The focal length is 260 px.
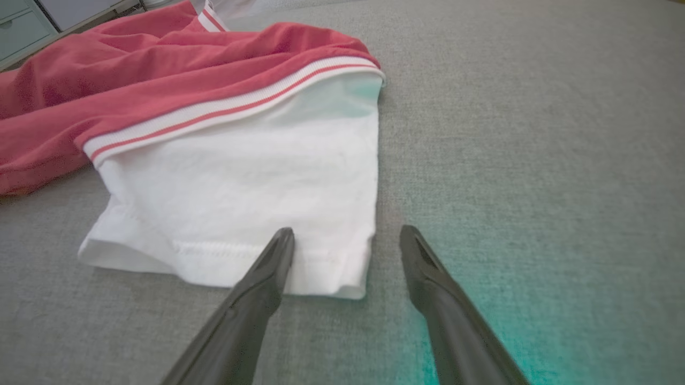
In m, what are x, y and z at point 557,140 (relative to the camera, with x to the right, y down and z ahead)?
(0.100, -0.034, 0.120)

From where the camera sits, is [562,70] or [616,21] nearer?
[562,70]

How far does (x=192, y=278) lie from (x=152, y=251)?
0.021 m

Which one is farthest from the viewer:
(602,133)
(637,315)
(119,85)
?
(119,85)

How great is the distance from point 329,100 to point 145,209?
102 millimetres

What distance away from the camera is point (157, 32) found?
0.739 ft

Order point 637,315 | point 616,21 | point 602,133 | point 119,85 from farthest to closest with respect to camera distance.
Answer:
point 616,21, point 119,85, point 602,133, point 637,315

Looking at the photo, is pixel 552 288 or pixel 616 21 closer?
pixel 552 288

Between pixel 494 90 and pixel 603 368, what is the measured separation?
13.5 cm

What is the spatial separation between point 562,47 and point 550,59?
0.025 metres

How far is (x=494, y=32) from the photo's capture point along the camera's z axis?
19.0cm

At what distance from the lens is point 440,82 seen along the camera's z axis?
15.3cm

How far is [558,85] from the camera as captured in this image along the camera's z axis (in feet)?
0.471

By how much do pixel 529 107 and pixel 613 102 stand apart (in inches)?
1.81

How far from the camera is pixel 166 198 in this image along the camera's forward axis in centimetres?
12.0

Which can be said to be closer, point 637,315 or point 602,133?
point 637,315

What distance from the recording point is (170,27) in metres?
0.233

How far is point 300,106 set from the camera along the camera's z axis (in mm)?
138

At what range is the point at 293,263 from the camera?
0.333ft

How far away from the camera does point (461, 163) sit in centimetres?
11.8

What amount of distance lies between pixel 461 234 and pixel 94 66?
0.712ft

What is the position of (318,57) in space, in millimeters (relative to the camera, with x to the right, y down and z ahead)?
(-13, -84, 141)

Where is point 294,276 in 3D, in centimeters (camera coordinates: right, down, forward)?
(-1.8, 2.3, 9.9)
